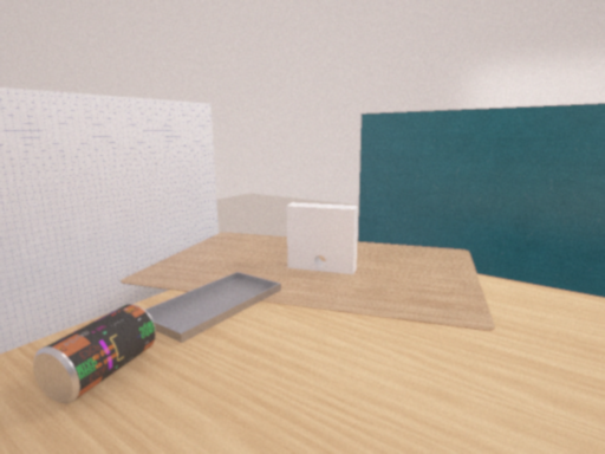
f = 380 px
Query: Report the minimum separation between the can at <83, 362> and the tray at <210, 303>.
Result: 3.1 cm
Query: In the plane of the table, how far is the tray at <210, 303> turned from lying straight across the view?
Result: 55 deg
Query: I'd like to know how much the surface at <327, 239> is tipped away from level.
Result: 90 deg
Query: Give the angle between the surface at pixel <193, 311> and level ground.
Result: 0 deg
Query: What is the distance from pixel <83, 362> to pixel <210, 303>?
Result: 25.6 cm
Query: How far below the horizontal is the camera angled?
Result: 13 deg
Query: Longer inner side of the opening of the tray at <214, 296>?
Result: 21.7 cm
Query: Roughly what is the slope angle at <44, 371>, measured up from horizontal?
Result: 90 deg
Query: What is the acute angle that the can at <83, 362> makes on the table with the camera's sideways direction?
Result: 69 deg
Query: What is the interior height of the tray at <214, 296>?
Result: 1.2 cm
